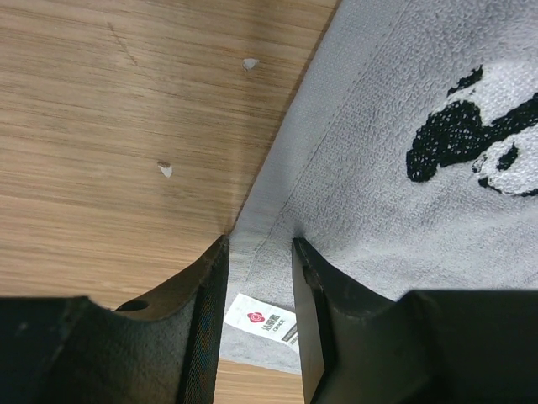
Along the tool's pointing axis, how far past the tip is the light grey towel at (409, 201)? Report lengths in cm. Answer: 0.8 centimeters along the approach axis.
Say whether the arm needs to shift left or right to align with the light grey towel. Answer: It's right for the light grey towel.
